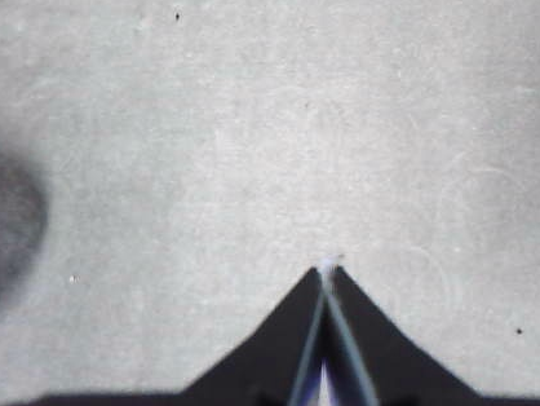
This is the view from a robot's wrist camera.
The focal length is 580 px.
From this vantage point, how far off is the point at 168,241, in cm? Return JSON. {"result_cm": 33.8}
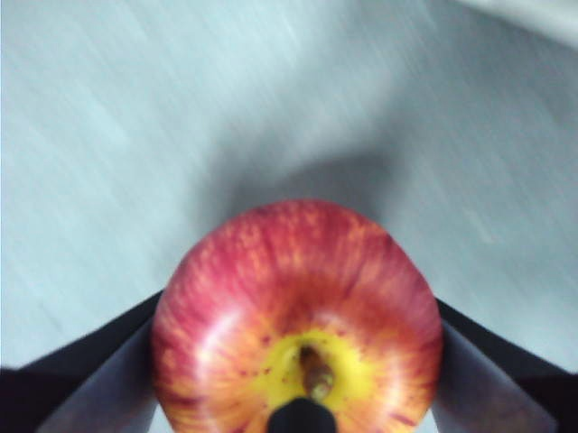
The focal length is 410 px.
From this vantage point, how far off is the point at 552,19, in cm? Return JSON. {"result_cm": 11.9}
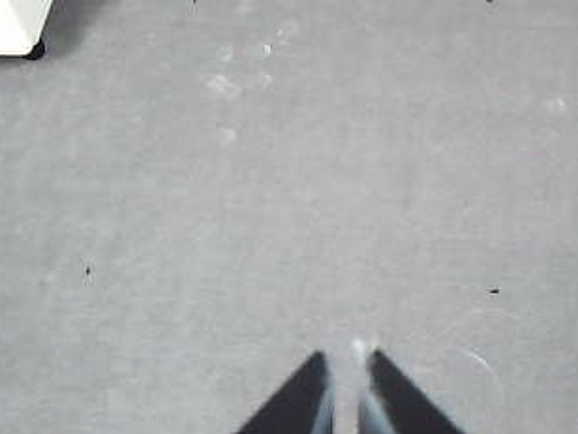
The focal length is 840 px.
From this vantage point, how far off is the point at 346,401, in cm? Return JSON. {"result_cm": 46.3}
